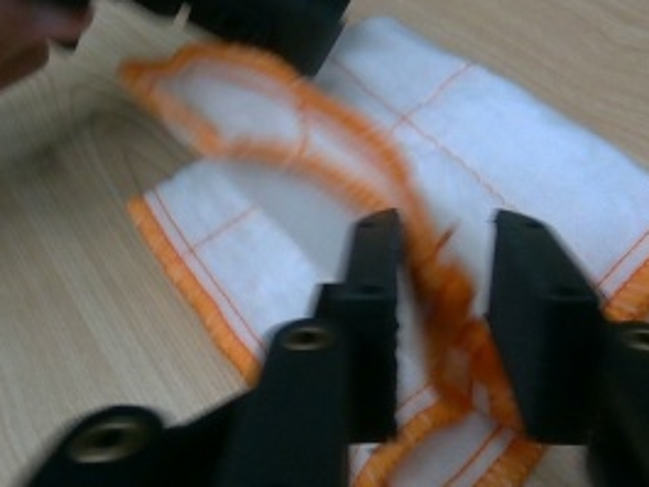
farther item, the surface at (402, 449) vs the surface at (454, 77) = surface at (454, 77)
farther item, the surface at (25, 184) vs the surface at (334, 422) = surface at (25, 184)
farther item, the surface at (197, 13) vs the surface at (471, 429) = surface at (197, 13)
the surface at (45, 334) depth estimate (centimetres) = 19
